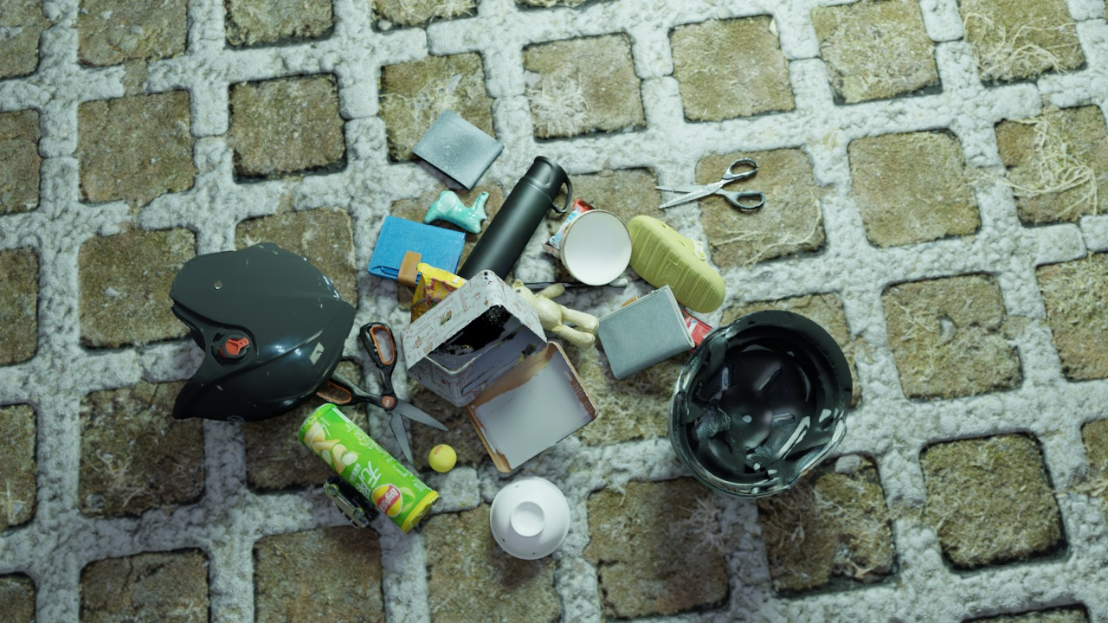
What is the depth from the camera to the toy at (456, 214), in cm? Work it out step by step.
Edge pixels: (424, 217), (486, 217)
True size across the line of sight ≈ 9.9 cm
Apparent size = 486 - 424 = 62 px
Focal length ≈ 790 px
Distance from the camera = focal length × true size / apparent size = 790 × 9.9 / 62 = 126.1 cm
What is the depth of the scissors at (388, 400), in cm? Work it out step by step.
Edge pixels: (315, 392), (413, 463)
True size across the line of sight ≈ 18.2 cm
Apparent size = √((413 - 315)² + (463 - 392)²) = 121 px
Distance from the camera = focal length × true size / apparent size = 790 × 18.2 / 121 = 118.8 cm
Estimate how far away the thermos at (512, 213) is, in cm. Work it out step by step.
Edge pixels: (556, 162), (469, 279)
True size across the line of sight ≈ 22.6 cm
Apparent size = √((556 - 469)² + (279 - 162)²) = 146 px
Distance from the camera = focal length × true size / apparent size = 790 × 22.6 / 146 = 122.3 cm
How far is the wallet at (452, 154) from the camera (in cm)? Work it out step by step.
Edge pixels: (429, 128), (488, 167)
True size across the line of sight ≈ 11.5 cm
Apparent size = √((488 - 429)² + (167 - 128)²) = 71 px
Distance from the camera = focal length × true size / apparent size = 790 × 11.5 / 71 = 128.0 cm
